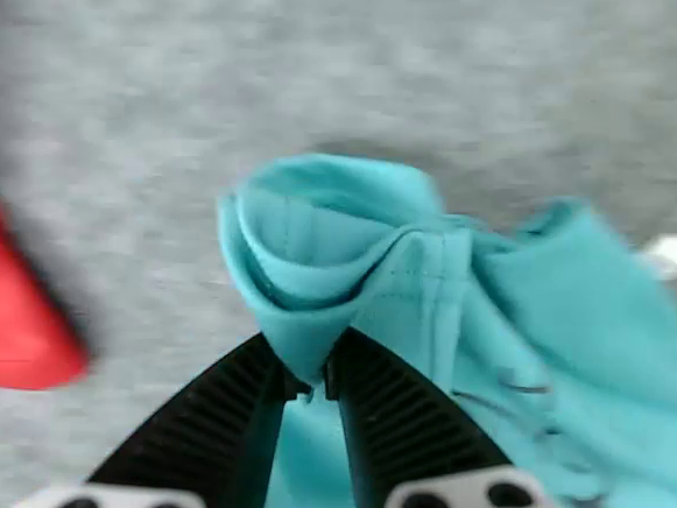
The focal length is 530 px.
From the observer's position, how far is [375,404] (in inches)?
3.88

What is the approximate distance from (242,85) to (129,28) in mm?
32

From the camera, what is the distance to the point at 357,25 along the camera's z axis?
0.137 meters

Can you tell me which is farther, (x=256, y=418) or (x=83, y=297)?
(x=83, y=297)

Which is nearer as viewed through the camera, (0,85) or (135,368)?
(0,85)

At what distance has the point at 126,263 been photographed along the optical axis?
0.537ft

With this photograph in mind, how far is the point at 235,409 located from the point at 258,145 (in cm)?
7.9

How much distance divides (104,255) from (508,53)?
131 millimetres

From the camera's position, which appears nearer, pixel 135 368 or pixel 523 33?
pixel 523 33

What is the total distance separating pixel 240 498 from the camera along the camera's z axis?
8.5 cm

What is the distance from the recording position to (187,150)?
0.149m

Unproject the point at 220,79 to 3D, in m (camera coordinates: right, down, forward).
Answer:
(-0.031, -0.047, 0.141)

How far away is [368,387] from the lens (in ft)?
0.342

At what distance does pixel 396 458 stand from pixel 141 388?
128 millimetres

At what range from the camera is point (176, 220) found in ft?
0.518

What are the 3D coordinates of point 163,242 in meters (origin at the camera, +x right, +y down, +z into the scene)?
(-0.053, -0.003, 0.161)

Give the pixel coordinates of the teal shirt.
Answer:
[360, 258]

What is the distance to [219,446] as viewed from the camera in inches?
3.47

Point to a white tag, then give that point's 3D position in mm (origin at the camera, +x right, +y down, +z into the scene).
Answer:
(674,255), at (107, 1, 170)
